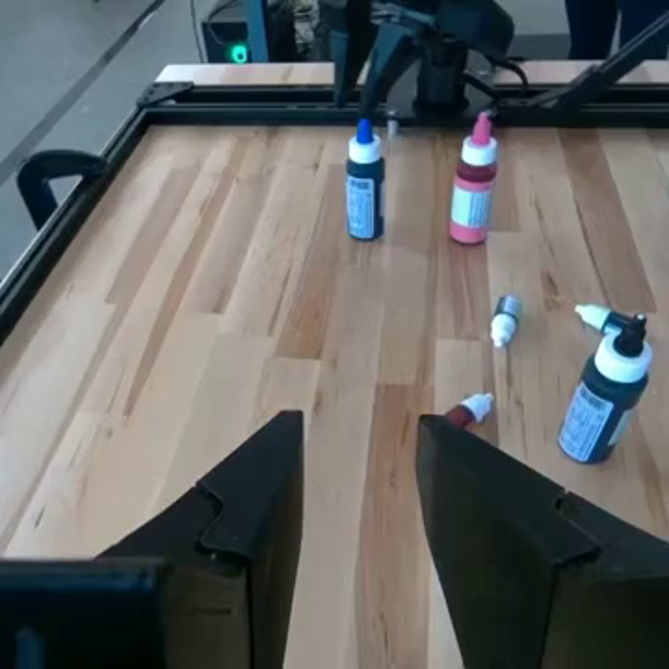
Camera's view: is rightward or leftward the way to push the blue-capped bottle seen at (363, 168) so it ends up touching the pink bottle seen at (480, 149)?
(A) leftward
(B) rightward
(B) rightward
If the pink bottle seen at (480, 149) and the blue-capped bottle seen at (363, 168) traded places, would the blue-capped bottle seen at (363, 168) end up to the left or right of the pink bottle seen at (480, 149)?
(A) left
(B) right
(B) right
